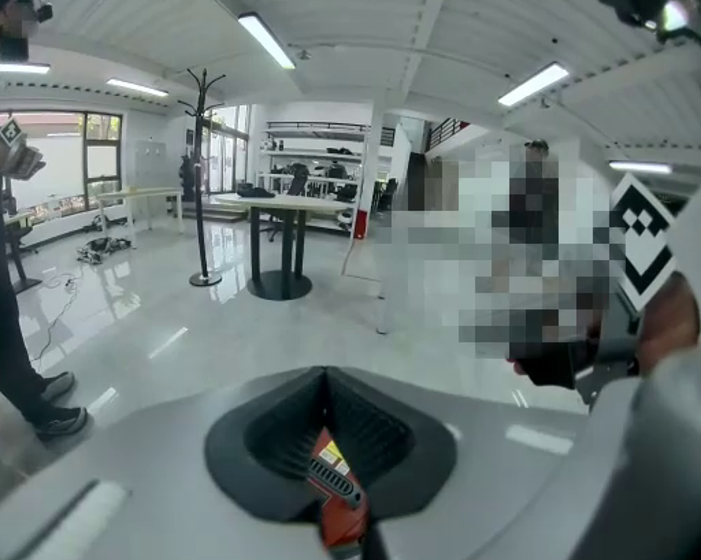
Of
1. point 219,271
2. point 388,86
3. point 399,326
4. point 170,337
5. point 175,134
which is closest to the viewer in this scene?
point 170,337

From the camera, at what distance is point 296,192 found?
9.011 ft

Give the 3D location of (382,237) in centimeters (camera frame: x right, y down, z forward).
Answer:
(61.3, -79.7, 386.8)

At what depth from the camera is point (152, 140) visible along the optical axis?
2.682 meters

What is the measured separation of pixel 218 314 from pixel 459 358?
1511 mm

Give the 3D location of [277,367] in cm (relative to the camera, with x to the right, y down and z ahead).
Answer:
(-34.0, 42.1, 90.6)

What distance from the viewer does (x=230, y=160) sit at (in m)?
4.723

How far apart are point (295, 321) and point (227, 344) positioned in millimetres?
425

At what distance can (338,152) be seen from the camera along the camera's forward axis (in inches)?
118.44

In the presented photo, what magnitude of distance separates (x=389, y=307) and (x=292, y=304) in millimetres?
662

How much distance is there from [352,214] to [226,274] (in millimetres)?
2409

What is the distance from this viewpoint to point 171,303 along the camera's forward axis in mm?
1124

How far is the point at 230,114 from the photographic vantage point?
4.131 meters

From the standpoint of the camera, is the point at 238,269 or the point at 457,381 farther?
the point at 238,269

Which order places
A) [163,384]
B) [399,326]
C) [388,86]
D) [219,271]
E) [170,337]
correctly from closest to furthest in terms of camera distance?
[163,384] → [170,337] → [399,326] → [219,271] → [388,86]

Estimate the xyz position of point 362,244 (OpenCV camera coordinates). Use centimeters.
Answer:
(18.4, -55.0, 318.5)

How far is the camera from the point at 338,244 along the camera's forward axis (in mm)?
3014

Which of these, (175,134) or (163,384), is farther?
(175,134)

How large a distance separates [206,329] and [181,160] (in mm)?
5237

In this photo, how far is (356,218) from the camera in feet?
11.104

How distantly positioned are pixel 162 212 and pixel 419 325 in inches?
218.27

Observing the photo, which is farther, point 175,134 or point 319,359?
point 175,134

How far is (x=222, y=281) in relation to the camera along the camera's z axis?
1513 millimetres
